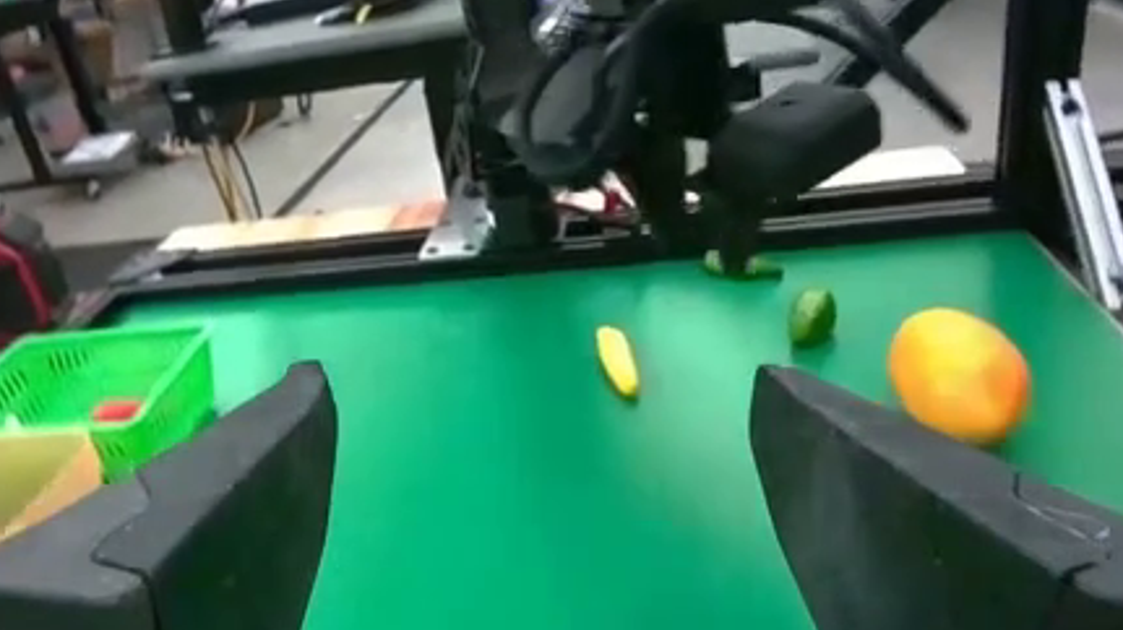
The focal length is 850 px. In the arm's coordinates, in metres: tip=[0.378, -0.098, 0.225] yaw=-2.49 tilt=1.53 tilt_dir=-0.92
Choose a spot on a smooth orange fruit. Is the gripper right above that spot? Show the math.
Smooth orange fruit: pixel (960, 373)
Spot straight below the gripper: below the picture
Gap right in the picture ≈ 0.197 m
Gap up in the picture ≈ 0.245 m
Picture right, in the arm's axes = (cos(yaw), sin(yaw)) = (cos(-2.49), sin(-2.49)) = (-0.795, -0.606)
Picture up, in the arm's axes = (-sin(yaw), cos(yaw)) = (0.606, -0.795)
Move = gap right × picture right + gap up × picture up = 0.197 × (-0.795, -0.606) + 0.245 × (0.606, -0.795) = (-0.008, -0.314) m
New position = tip + move = (0.378, -0.098) + (-0.008, -0.314) = (0.370, -0.412) m
Distance to move = √((-0.008)² + (-0.314)²) = 0.314 m
Lined up (within 0.02 m)? 0.314 ≥ 0.02, so no
